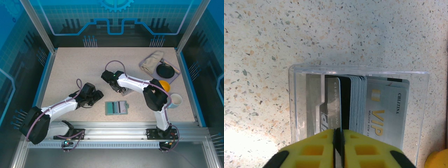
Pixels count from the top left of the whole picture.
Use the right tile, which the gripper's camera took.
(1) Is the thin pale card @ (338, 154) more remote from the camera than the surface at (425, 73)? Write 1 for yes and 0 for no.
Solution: 0
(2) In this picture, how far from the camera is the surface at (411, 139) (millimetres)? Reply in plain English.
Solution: Along the camera's viewing axis, the surface at (411, 139) is 243 millimetres out.
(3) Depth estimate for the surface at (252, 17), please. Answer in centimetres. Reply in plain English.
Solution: Along the camera's viewing axis, the surface at (252, 17) is 11.3 centimetres out.
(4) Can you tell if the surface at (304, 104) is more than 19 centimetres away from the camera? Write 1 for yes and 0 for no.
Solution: 0
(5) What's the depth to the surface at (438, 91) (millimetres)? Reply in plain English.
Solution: The z-distance from the camera to the surface at (438, 91) is 256 millimetres.
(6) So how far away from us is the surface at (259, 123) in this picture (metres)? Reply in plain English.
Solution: Looking through the camera, the surface at (259, 123) is about 0.128 metres away.
